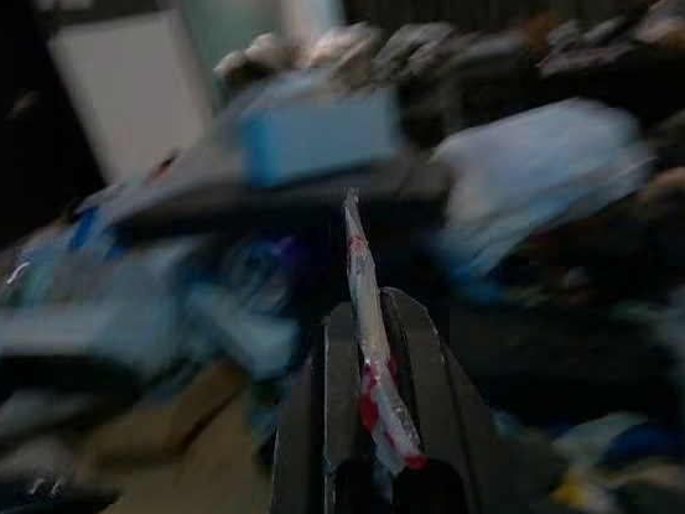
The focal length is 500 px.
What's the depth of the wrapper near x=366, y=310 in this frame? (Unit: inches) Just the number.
3.6
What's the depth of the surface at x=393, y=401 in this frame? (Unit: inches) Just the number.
2.8
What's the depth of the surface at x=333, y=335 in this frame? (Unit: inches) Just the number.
3.5
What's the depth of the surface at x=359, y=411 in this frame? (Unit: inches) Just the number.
2.9
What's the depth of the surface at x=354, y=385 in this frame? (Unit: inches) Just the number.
3.0
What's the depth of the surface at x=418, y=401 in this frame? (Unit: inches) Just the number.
2.8
